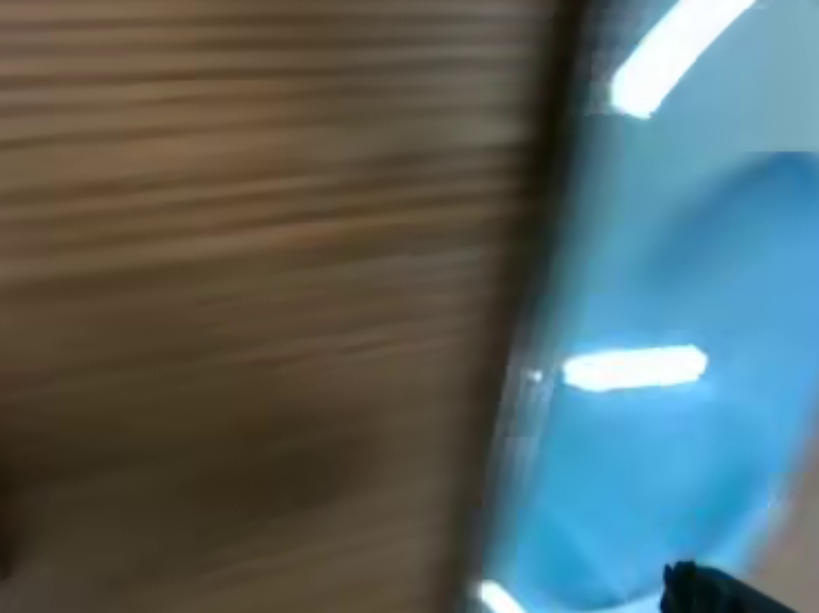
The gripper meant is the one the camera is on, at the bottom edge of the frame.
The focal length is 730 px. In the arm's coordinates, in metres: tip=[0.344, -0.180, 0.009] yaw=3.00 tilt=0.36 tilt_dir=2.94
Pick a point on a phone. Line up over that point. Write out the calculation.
Phone: at (797, 56)
Going straight down, the gripper lands at: (284, 493)
Error right in the picture ≈ 0.074 m
Error up in the picture ≈ 0.064 m
Picture right, in the arm's axes = (cos(yaw), sin(yaw)) = (cos(3.00), sin(3.00)) = (-0.990, 0.141)
Picture up, in the arm's axes = (-sin(yaw), cos(yaw)) = (-0.141, -0.990)
Move = error right × picture right + error up × picture up = 0.074 × (-0.990, 0.141) + 0.064 × (-0.141, -0.990) = (-0.082, -0.053) m
New position = tip + move = (0.344, -0.180) + (-0.082, -0.053) = (0.262, -0.233) m
Distance to move = √((-0.082)² + (-0.053)²) = 0.098 m
Lined up already (within 0.02 m)? 0.098 ≥ 0.02, so no
